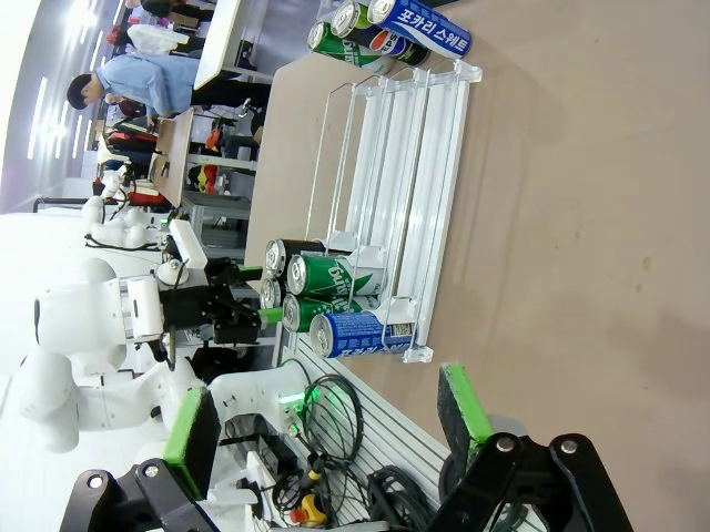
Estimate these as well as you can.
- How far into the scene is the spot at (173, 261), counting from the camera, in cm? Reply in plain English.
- The distance from the camera to the spot at (173, 261) is 44.7 centimeters.
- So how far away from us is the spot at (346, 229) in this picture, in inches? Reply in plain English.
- The estimated depth of the spot at (346, 229) from the camera is 26.2 inches.
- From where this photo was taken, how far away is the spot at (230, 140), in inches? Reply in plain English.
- From where the picture was taken, the spot at (230, 140) is about 120.9 inches away.
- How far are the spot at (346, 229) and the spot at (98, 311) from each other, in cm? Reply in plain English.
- In the real scene, the spot at (346, 229) and the spot at (98, 311) are separated by 40.4 centimeters, point to point.
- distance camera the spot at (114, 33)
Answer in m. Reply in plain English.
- The spot at (114, 33) appears at a camera distance of 2.869 meters.
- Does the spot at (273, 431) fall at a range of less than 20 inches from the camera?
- no
